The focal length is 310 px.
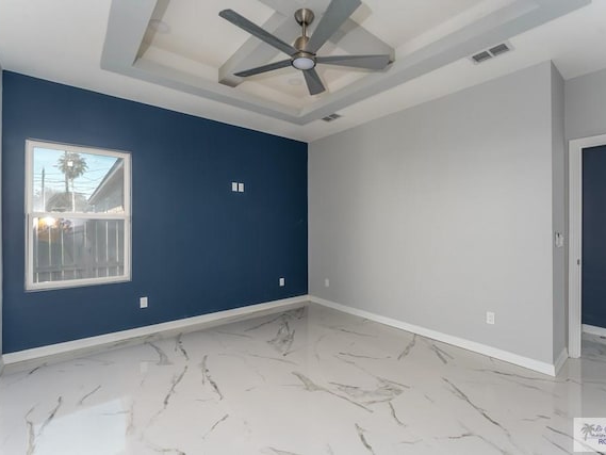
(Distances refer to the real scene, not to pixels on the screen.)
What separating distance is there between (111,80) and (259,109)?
153 cm

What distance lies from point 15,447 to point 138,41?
2.83m

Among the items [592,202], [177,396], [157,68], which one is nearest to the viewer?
[177,396]

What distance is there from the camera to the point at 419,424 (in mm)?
1994

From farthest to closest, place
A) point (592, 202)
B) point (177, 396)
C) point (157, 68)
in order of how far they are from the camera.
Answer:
point (592, 202)
point (157, 68)
point (177, 396)

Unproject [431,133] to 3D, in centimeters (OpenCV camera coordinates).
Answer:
(147, -107, 351)

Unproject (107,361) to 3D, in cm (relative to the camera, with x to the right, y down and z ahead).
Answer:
(-185, 127, 300)

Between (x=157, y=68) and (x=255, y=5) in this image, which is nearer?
(x=255, y=5)

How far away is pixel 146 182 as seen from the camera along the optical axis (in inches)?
147

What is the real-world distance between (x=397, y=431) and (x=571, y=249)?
2.47 meters

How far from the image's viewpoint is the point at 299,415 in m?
2.13

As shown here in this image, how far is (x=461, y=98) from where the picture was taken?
3.22 metres

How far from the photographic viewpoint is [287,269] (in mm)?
5053

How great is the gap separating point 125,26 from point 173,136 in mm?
1687

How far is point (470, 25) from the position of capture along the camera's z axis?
2.34 metres

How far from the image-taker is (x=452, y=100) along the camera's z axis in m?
3.31

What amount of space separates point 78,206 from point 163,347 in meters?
1.75

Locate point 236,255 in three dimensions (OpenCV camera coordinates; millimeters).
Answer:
(-940, 395, 4483)

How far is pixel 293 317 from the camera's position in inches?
173

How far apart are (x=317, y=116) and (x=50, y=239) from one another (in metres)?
3.26

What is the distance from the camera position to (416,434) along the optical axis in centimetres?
190

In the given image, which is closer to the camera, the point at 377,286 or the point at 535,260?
the point at 535,260

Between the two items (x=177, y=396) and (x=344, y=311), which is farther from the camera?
(x=344, y=311)
